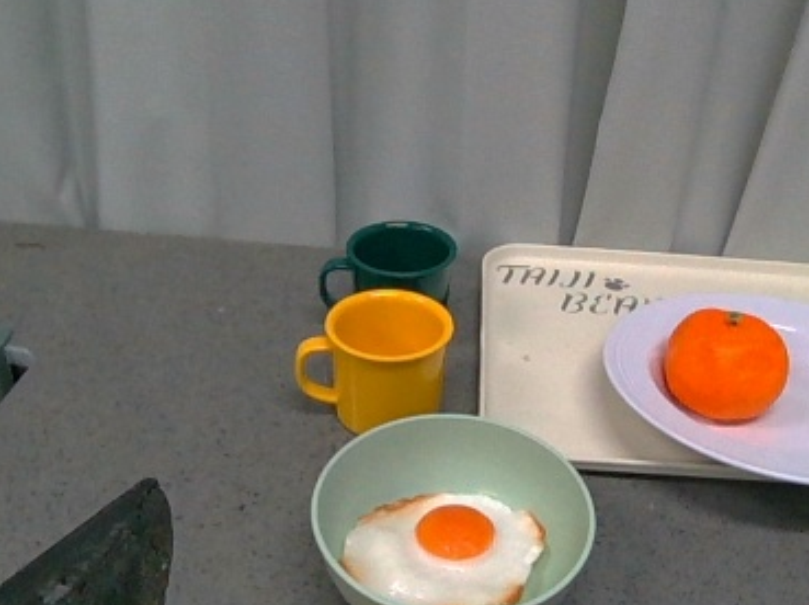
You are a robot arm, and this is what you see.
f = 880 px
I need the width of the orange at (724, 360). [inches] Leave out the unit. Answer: 2.9
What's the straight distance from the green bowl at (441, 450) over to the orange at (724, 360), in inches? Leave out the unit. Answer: 7.4
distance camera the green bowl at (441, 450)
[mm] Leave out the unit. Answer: 468
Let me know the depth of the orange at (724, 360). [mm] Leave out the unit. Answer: 529
